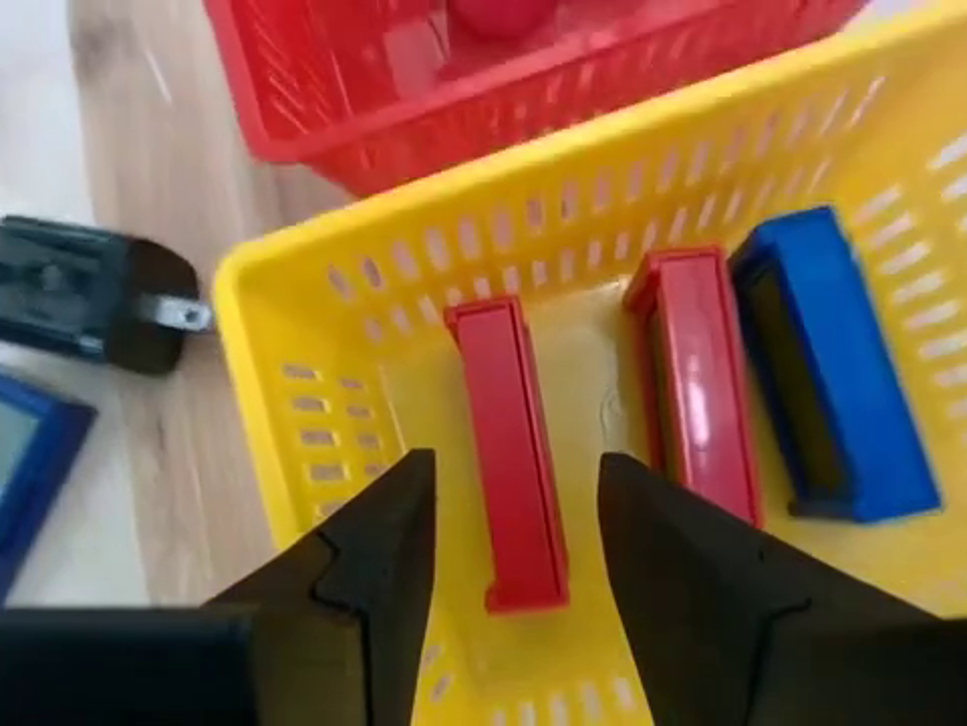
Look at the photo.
<question>Please estimate the fingertips' distance from the black plug at (77, 293). Use a full sentence.</question>
<answer>The distance from the fingertips to the black plug at (77, 293) is 4.4 inches.</answer>
<question>Which way, and how far, should the hand shift sideways to be centered on the yellow bin at (297, 345)? Use a full sentence.</question>
<answer>Lining my fingers up with the yellow bin at (297, 345) takes a sideways move of 1.7 inches left.</answer>
<question>Along the approach axis, how far is the yellow bin at (297, 345) ahead of the jaws? Use a full sentence.</question>
<answer>Depth-wise, along the approach, the yellow bin at (297, 345) lies in front of the fingers by 1.1 inches.</answer>
